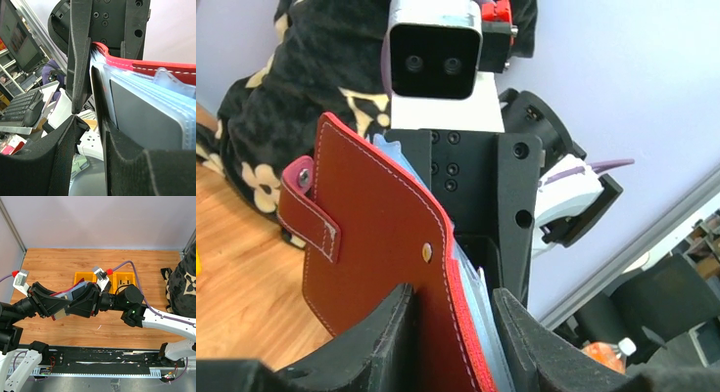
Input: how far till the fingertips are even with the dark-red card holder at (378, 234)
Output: About 18 mm along the axis.
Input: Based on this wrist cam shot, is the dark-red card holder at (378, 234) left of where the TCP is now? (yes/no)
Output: Yes.
